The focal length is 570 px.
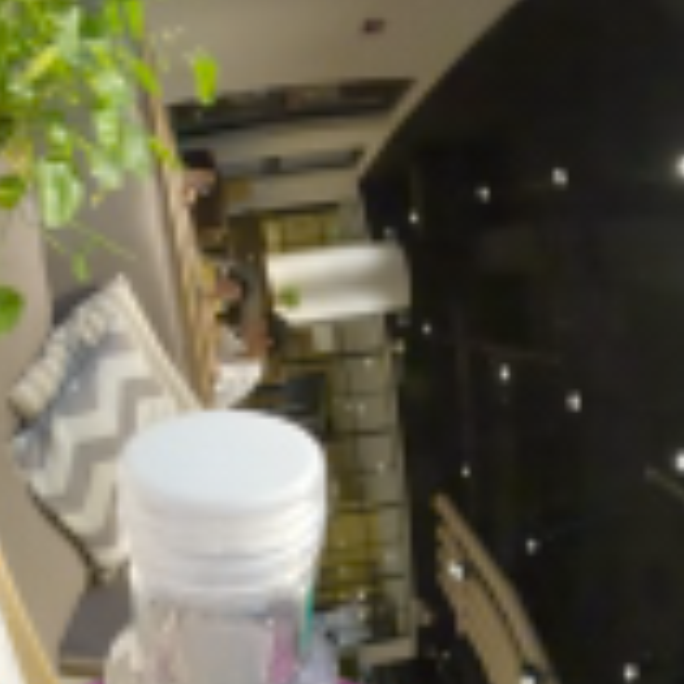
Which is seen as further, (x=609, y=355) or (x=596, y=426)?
(x=596, y=426)

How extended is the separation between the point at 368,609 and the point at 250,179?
5146 mm

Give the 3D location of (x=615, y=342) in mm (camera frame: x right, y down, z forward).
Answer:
(1598, -78, 3033)

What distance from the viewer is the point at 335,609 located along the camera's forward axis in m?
6.373

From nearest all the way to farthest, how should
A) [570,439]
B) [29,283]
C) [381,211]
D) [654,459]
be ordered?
[29,283], [654,459], [570,439], [381,211]

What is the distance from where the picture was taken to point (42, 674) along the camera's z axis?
45.5cm

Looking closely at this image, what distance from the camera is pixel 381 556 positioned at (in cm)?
648.7

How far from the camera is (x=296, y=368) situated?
244.78 inches

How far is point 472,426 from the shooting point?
5.108 meters

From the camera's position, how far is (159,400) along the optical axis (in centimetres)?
119.7

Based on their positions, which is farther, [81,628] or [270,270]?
[270,270]

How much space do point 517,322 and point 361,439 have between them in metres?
2.812

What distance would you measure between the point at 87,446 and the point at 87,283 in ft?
1.392

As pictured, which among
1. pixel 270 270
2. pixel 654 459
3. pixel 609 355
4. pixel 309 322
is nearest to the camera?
pixel 654 459

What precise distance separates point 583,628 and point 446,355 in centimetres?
298.7

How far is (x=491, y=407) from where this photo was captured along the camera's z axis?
15.671 feet

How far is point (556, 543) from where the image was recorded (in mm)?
3799

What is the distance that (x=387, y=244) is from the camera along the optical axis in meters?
5.511

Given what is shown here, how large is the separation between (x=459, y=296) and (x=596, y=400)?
1.975 meters

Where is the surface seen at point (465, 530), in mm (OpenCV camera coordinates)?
(1281, 1791, 5353)

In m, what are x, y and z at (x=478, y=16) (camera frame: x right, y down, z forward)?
(0.756, -1.637, 2.399)

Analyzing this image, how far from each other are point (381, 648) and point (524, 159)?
225.32 inches
